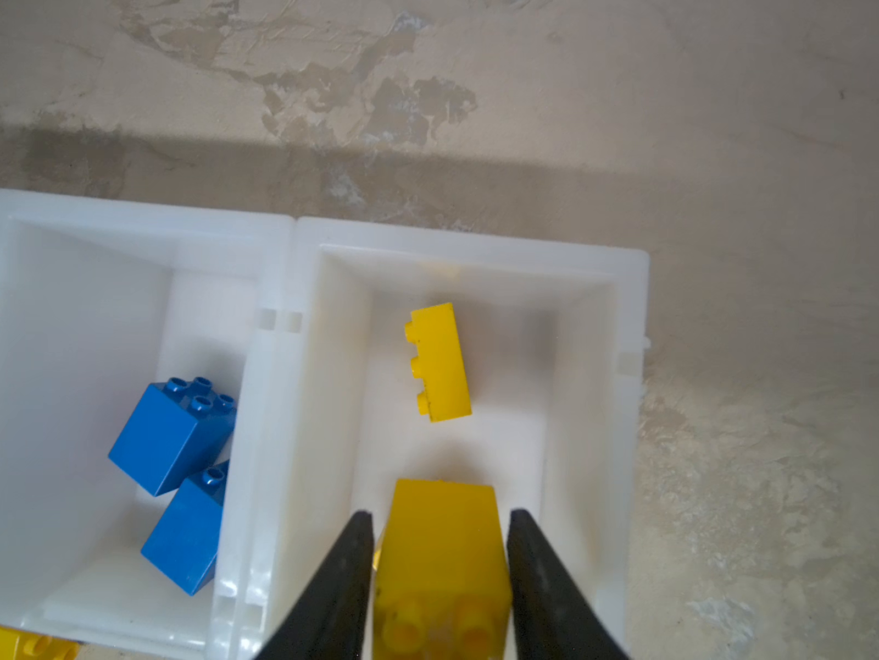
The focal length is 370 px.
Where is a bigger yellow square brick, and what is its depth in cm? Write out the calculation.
Location: (456, 601)
Endpoints: (377, 569), (507, 569)
Span in pixels = 507 − 377 = 130 px
Actual span ≈ 2.9 cm
Depth = focal length × actual span ÷ span in pixels = 370 × 2.9 ÷ 130 = 8.3 cm
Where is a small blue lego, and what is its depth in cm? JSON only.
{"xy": [178, 429], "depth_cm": 17.2}
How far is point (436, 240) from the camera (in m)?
0.125
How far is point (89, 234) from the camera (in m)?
0.150
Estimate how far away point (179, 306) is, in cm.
21.1
